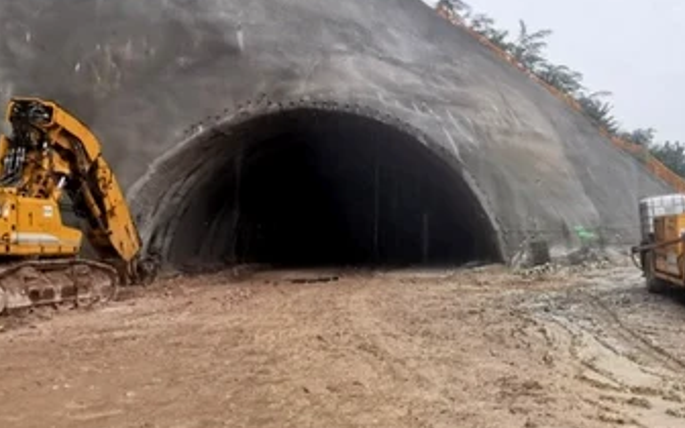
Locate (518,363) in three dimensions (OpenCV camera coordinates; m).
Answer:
(1.65, 1.41, 7.04)

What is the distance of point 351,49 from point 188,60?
3919mm

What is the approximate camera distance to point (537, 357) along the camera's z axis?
728cm

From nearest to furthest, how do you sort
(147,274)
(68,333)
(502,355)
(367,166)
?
(502,355) → (68,333) → (147,274) → (367,166)

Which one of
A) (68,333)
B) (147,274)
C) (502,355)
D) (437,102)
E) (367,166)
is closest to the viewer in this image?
(502,355)

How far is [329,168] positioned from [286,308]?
13.2m

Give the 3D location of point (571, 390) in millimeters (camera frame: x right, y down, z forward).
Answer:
(1837, 1416, 5932)

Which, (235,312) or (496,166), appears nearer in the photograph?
(235,312)

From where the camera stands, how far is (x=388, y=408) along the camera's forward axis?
5.63 metres

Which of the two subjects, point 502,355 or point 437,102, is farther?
point 437,102

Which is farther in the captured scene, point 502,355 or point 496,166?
point 496,166

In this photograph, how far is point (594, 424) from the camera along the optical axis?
492 centimetres

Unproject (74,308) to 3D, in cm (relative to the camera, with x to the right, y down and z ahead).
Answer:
(-398, 148, 1257)

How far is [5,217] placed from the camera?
11647mm

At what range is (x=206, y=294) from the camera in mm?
14123

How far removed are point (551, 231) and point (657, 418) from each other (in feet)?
45.7

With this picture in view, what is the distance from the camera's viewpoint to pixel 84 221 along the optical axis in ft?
47.6

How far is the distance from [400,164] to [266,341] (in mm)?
13562

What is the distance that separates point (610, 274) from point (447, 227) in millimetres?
6136

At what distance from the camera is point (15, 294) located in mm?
11533

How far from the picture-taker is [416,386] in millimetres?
6314

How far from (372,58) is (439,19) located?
181 inches

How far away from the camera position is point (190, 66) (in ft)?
61.4
